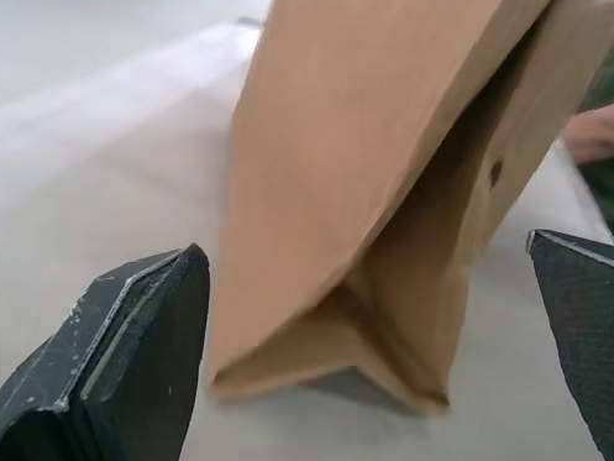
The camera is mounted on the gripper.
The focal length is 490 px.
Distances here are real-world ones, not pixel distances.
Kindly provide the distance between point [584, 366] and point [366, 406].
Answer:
9.7 centimeters.
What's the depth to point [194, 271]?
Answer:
9.0 centimeters.
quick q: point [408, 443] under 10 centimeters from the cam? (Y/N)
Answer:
N.
